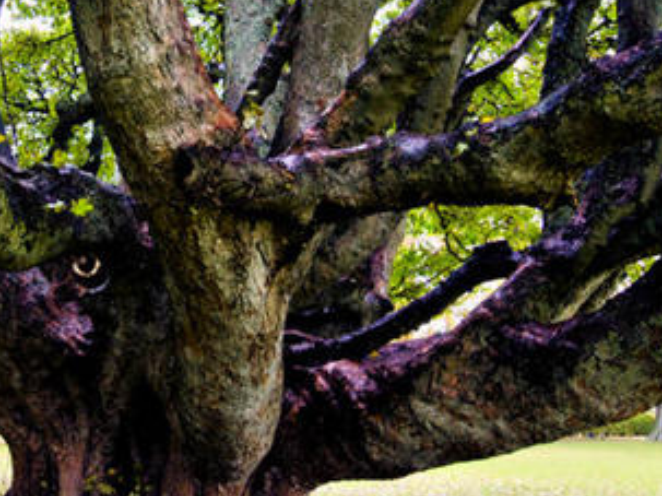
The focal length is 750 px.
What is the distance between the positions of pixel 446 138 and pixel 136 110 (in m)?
1.51

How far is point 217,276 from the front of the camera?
398 cm

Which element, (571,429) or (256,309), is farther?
(571,429)

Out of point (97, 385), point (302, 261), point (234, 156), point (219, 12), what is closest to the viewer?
point (234, 156)

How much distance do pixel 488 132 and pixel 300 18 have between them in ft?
6.74

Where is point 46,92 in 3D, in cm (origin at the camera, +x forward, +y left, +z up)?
(1087, 444, 242)

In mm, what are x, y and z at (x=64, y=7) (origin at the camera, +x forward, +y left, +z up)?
(10638, 4084, 3695)

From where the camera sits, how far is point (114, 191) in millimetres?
5062

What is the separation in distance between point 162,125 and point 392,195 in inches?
47.3

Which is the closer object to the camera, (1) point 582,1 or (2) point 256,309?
(2) point 256,309

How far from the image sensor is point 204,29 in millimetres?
12149

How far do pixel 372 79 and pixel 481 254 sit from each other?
2.30m

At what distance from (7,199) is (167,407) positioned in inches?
88.9

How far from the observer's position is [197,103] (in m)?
3.67

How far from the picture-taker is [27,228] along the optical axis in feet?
13.7

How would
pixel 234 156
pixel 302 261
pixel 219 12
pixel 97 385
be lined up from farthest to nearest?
1. pixel 219 12
2. pixel 97 385
3. pixel 302 261
4. pixel 234 156

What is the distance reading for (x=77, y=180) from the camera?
4.75 metres

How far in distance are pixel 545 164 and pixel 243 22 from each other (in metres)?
4.62

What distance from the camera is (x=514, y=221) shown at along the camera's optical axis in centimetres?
1175

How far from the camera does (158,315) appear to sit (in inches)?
223

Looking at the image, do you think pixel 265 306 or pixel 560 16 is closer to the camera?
pixel 265 306

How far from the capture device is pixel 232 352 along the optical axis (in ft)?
14.5

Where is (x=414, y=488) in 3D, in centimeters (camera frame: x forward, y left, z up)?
(1717, -148, -497)
